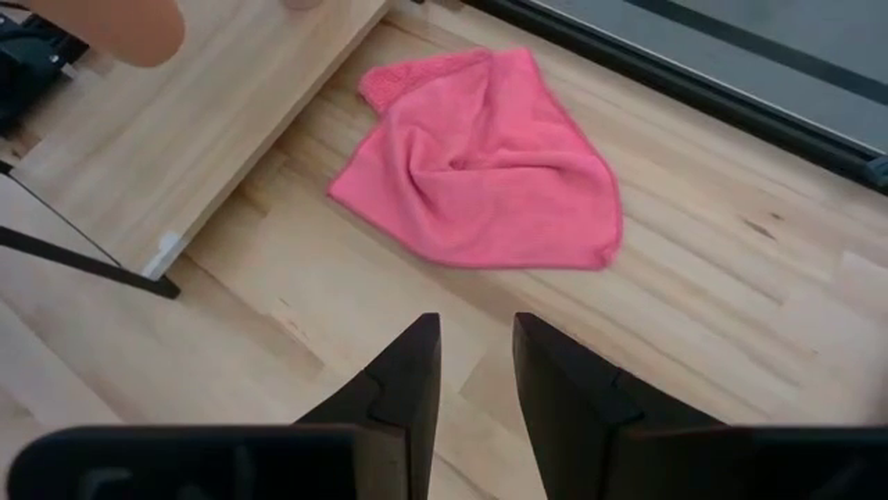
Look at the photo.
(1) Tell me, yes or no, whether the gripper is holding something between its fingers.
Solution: No, there is nothing between the gripper's fingers.
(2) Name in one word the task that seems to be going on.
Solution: Folding
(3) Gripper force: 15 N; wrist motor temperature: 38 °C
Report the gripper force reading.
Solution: The gripper force is 15 N.
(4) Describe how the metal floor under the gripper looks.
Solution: The surface under the gripper is not metal but light-coloured wood with visible grain.
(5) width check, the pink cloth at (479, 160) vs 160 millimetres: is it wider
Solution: yes
